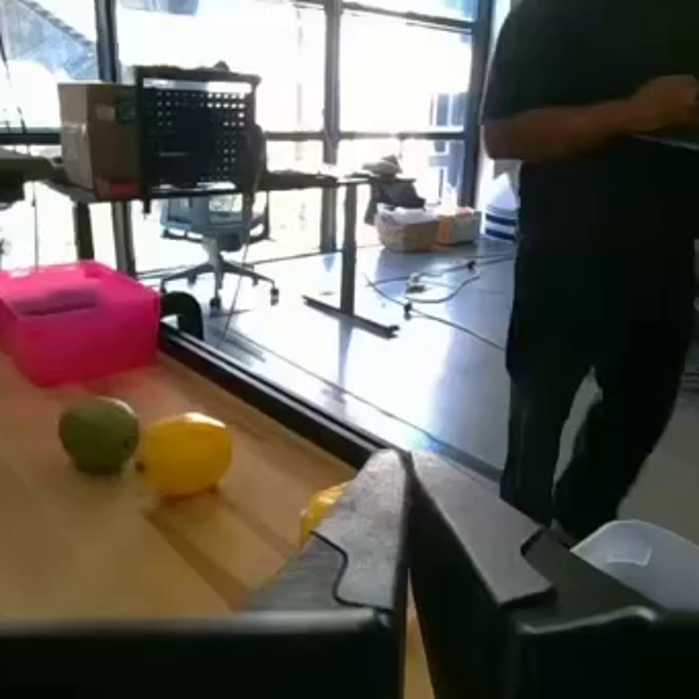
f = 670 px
[request] which way must the green lime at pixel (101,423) travel sideways to end up centred in the photo?
[reply] right
[request] Which way — left or right — should the gripper slide to line up with the yellow lemon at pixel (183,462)?
[reply] left
